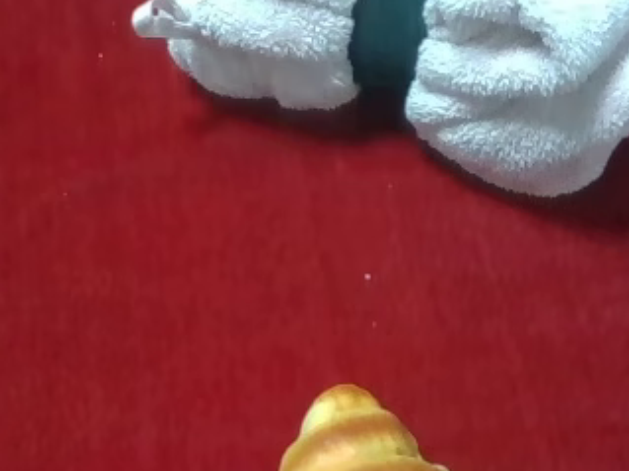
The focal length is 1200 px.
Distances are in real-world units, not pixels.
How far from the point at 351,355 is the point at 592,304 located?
0.296 ft

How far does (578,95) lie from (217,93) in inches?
5.50

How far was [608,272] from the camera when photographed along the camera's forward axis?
0.45 m

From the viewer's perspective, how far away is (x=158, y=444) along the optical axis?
0.40 metres

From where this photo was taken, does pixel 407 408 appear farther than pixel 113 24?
No

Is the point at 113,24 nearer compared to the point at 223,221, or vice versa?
the point at 223,221

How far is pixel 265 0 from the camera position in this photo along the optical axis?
438 mm

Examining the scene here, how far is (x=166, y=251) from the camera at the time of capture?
0.44 meters

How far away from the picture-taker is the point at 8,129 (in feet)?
1.54

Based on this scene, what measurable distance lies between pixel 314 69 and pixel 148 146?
0.239 ft

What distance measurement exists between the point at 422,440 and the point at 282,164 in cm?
12.6

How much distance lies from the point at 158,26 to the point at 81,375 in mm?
133

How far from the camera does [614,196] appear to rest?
1.530 feet

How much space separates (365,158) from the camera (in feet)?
1.54

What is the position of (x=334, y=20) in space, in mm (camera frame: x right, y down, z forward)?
(7, -77, 439)

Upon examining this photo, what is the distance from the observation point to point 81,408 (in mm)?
402

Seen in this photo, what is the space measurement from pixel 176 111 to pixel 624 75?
6.76 inches

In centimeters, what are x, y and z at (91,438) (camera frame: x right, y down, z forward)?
(-7.5, 6.8, 39.6)

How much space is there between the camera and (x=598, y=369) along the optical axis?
1.384 feet

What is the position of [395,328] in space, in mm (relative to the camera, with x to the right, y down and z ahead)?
(29, 33, 427)
